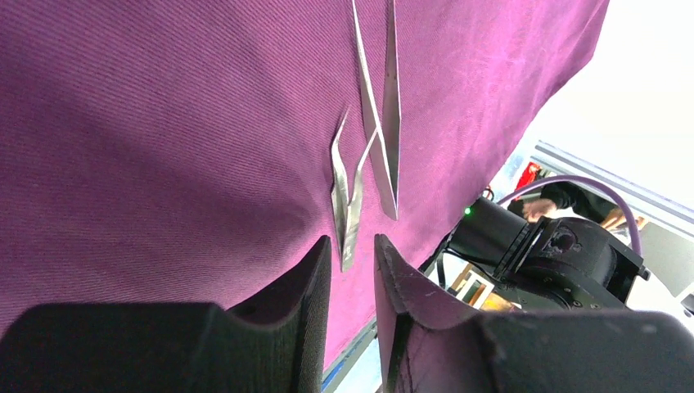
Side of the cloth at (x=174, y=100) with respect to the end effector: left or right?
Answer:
Left.
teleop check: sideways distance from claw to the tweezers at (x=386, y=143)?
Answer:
Right by 1.4 cm.
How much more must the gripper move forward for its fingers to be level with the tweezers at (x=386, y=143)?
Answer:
3.4 cm.
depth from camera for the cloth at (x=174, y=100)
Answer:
7.1 cm.
